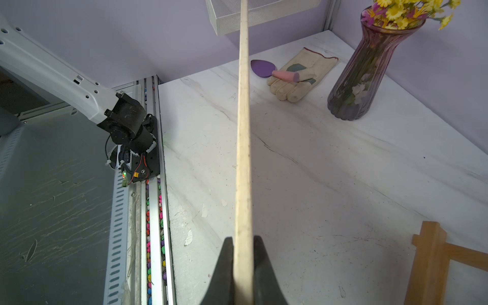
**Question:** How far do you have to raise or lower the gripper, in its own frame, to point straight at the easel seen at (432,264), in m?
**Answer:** down by 0.167 m

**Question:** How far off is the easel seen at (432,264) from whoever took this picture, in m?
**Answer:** 0.252 m

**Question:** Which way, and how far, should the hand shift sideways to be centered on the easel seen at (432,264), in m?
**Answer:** right by 0.282 m

